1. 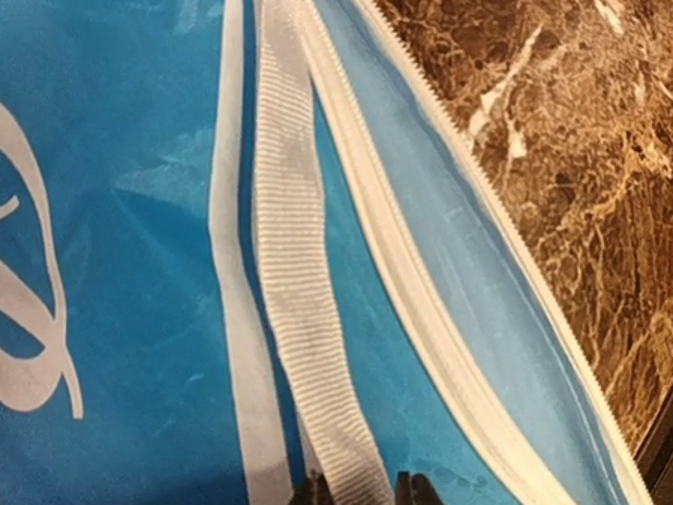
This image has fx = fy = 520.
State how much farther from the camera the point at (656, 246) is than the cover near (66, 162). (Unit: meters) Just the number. 0.055
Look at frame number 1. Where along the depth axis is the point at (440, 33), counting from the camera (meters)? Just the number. 0.141
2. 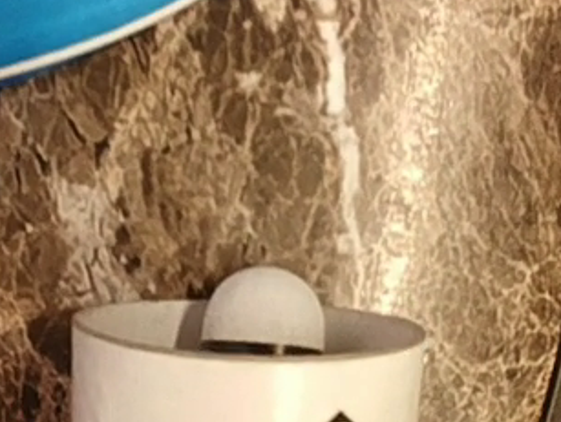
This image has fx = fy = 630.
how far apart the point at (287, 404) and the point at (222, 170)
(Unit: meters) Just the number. 0.075
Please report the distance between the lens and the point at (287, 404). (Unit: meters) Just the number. 0.084
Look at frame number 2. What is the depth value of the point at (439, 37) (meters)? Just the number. 0.157
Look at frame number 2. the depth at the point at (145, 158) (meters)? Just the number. 0.146
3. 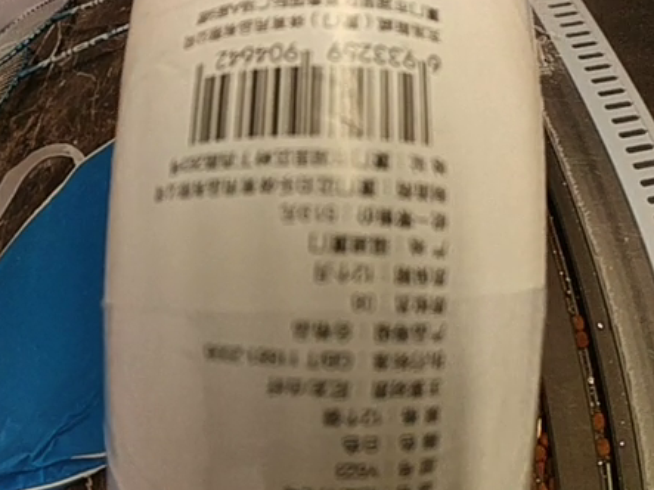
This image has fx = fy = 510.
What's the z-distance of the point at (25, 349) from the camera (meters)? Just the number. 0.296
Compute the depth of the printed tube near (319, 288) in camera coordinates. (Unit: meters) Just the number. 0.041
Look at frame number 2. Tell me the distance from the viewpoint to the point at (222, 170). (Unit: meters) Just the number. 0.149
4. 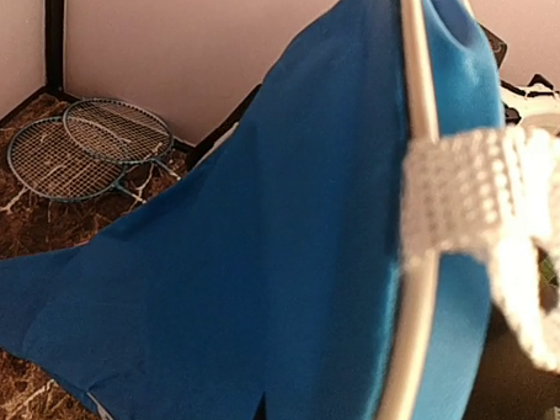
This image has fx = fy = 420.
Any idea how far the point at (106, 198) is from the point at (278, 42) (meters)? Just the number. 0.387
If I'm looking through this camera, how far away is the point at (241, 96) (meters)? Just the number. 0.757
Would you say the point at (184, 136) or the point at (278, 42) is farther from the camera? point at (184, 136)
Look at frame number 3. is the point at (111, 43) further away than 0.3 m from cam yep
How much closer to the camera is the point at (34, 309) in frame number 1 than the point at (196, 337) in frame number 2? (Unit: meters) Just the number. 0.041
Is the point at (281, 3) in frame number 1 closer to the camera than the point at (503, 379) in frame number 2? yep
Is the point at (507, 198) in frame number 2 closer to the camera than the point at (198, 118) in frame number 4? yep
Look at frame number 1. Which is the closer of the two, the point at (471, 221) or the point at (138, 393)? point at (138, 393)
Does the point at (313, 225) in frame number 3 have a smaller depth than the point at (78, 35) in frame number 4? yep
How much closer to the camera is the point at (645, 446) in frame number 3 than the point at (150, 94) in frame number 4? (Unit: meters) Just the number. 0.624
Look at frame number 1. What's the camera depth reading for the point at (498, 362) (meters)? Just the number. 0.130
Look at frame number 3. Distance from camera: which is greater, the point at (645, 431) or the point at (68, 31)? point at (68, 31)
